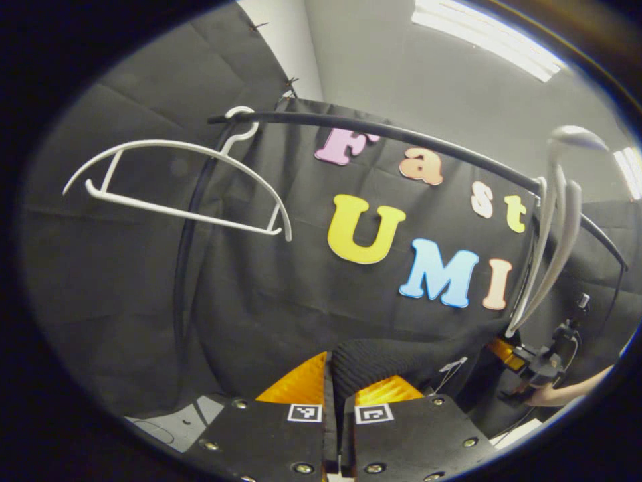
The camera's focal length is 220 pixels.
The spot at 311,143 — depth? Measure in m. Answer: 1.038 metres
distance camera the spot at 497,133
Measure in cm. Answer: 141.4 centimetres
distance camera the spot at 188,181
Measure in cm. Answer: 71.1 centimetres
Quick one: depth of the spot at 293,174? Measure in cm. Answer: 102.4 centimetres
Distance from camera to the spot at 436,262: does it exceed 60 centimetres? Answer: yes
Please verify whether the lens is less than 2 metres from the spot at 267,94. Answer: yes
